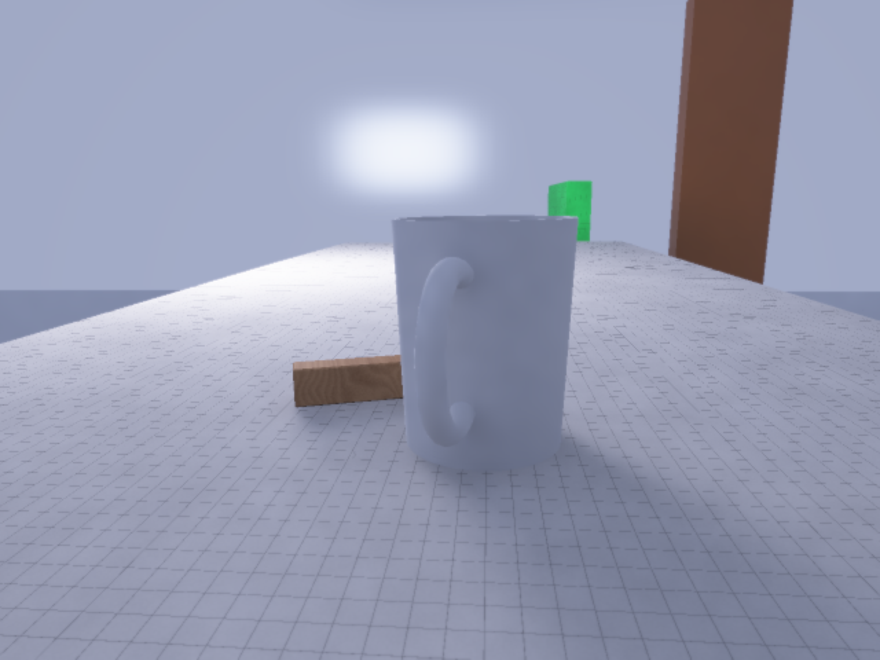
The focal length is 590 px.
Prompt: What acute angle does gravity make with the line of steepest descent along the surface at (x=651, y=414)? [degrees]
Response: approx. 90°

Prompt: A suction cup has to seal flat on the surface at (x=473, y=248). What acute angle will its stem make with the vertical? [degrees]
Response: approx. 88°

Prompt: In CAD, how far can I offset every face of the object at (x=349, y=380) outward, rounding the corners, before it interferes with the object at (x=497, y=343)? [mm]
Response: approx. 27 millimetres

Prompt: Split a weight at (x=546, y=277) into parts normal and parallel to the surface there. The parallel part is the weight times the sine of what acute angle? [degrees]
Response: approx. 88°

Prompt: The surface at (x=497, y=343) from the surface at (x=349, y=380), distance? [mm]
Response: approx. 115 millimetres

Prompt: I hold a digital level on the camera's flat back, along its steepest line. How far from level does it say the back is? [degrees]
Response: approx. 78°

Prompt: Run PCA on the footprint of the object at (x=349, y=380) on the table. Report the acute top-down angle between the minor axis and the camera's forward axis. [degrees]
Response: approx. 13°

